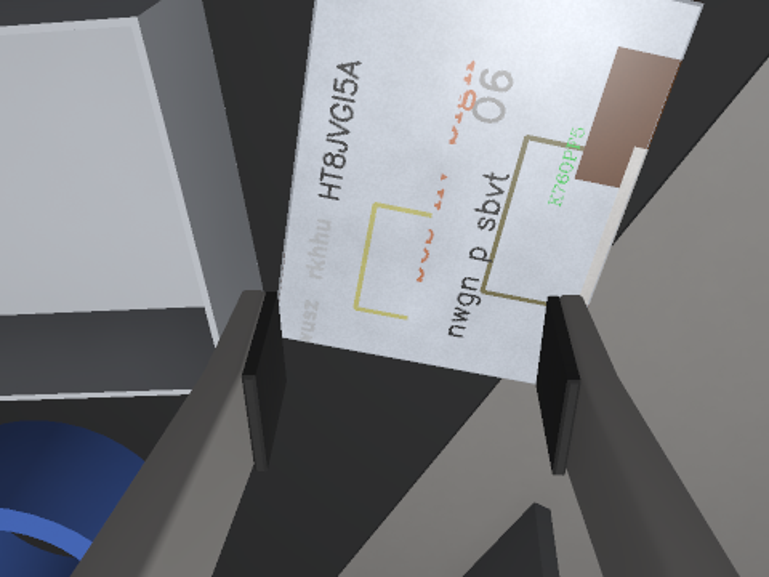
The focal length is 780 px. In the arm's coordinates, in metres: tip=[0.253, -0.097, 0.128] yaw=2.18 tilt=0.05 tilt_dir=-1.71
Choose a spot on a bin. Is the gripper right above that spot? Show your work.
Bin: pixel (66, 201)
Going straight down, the gripper lands at: (424, 176)
Error right in the picture ≈ -0.126 m
Error up in the picture ≈ -0.033 m
Picture right, in the arm's axes = (cos(yaw), sin(yaw)) = (cos(2.18), sin(2.18)) = (-0.572, 0.820)
Picture up, in the arm's axes = (-sin(yaw), cos(yaw)) = (-0.820, -0.572)
Move = error right × picture right + error up × picture up = -0.126 × (-0.572, 0.820) + (-0.033) × (-0.820, -0.572) = (0.099, -0.084) m
New position = tip + move = (0.253, -0.097) + (0.099, -0.084) = (0.352, -0.181) m
Length of the move = √(0.099² + (-0.084)²) = 0.130 m
Lined up (within 0.02 m)? 0.130 ≥ 0.02, so no
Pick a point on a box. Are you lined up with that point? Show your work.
Box: pixel (467, 169)
Going straight down, the gripper lands at: (424, 176)
Error right in the picture ≈ 0.012 m
Error up in the picture ≈ 0.003 m
Picture right, in the arm's axes = (cos(yaw), sin(yaw)) = (cos(2.18), sin(2.18)) = (-0.572, 0.820)
Picture up, in the arm's axes = (-sin(yaw), cos(yaw)) = (-0.820, -0.572)
Move = error right × picture right + error up × picture up = 0.012 × (-0.572, 0.820) + 0.003 × (-0.820, -0.572) = (-0.009, 0.008) m
New position = tip + move = (0.253, -0.097) + (-0.009, 0.008) = (0.244, -0.089) m
Length of the move = √((-0.009)² + 0.008²) = 0.012 m
Lined up (within 0.02 m)? 0.012 < 0.02, so yes
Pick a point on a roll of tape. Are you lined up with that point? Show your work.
Roll of tape: pixel (23, 496)
Going straight down, the gripper lands at: (424, 176)
Error right in the picture ≈ -0.151 m
Error up in the picture ≈ -0.140 m
Picture right, in the arm's axes = (cos(yaw), sin(yaw)) = (cos(2.18), sin(2.18)) = (-0.572, 0.820)
Picture up, in the arm's axes = (-sin(yaw), cos(yaw)) = (-0.820, -0.572)
Move = error right × picture right + error up × picture up = -0.151 × (-0.572, 0.820) + (-0.140) × (-0.820, -0.572) = (0.201, -0.044) m
New position = tip + move = (0.253, -0.097) + (0.201, -0.044) = (0.454, -0.141) m
Length of the move = √(0.201² + (-0.044)²) = 0.206 m
Lined up (within 0.02 m)? 0.206 ≥ 0.02, so no
